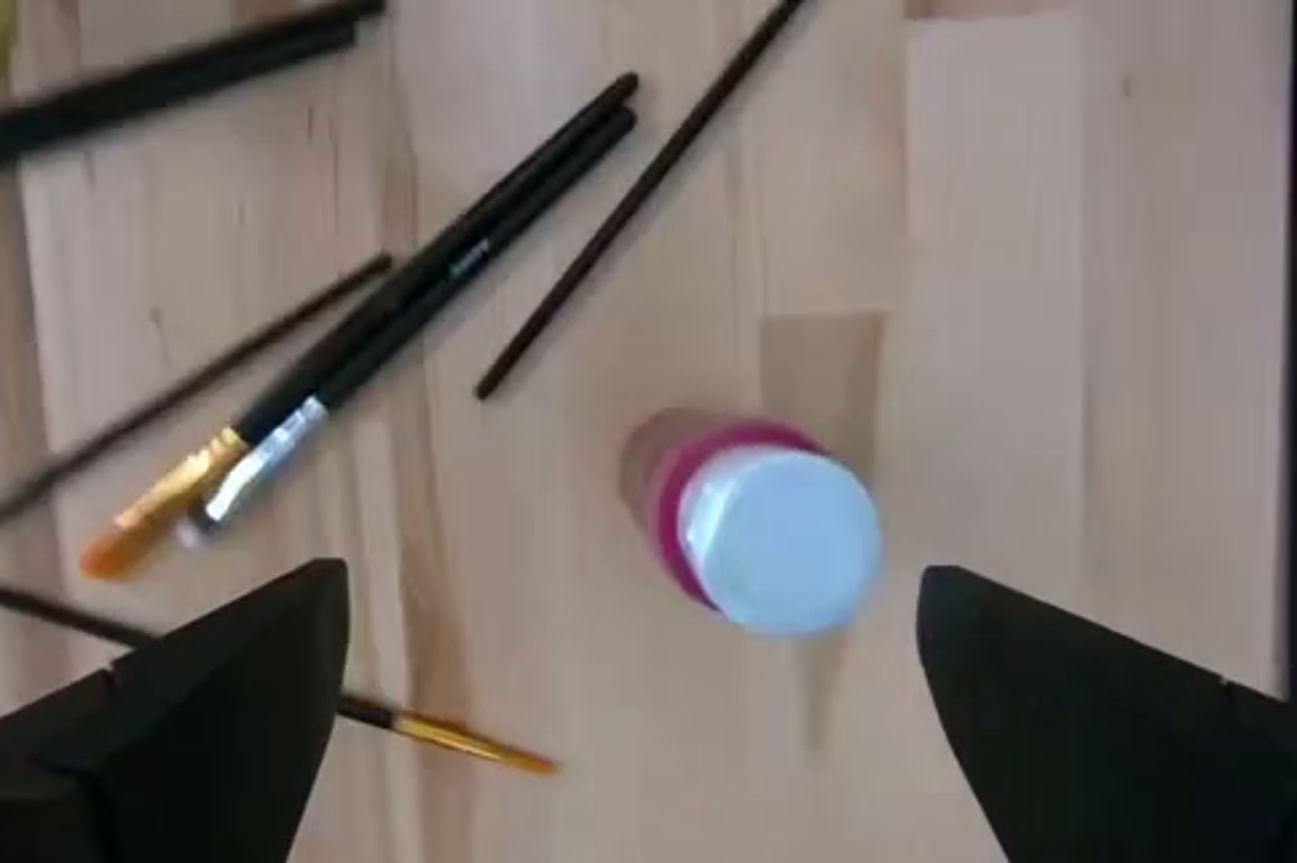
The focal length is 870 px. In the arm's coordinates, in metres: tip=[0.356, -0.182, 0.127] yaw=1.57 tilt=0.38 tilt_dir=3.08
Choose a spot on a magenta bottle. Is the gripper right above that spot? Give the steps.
Magenta bottle: at (754, 523)
Where the gripper would land: (587, 554)
Gap right in the image ≈ 0.018 m
Gap up in the image ≈ 0.011 m
Image right, in the arm's axes = (cos(yaw), sin(yaw)) = (cos(1.57), sin(1.57)) = (0.001, 1.000)
Image up, in the arm's axes = (-sin(yaw), cos(yaw)) = (-1.000, 0.001)
Move = gap right · image right + gap up · image up = 0.018 · (0.001, 1.000) + 0.011 · (-1.000, 0.001) = (-0.011, 0.018) m
New position = tip + move = (0.356, -0.182) + (-0.011, 0.018) = (0.345, -0.164) m
Length of the move = √((-0.011)² + 0.018²) = 0.021 m
Lined up (within 0.02 m)? 0.021 ≥ 0.02, so no
